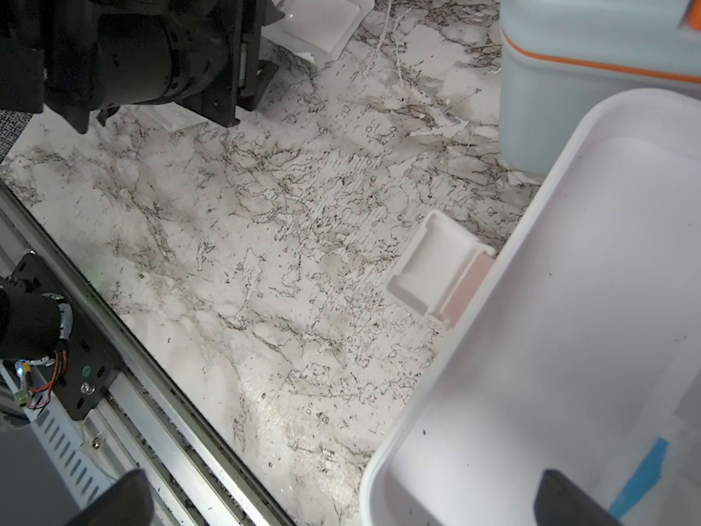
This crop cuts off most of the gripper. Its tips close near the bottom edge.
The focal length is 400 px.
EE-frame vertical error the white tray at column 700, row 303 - 0.003 meters up.
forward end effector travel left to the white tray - 0.082 meters.
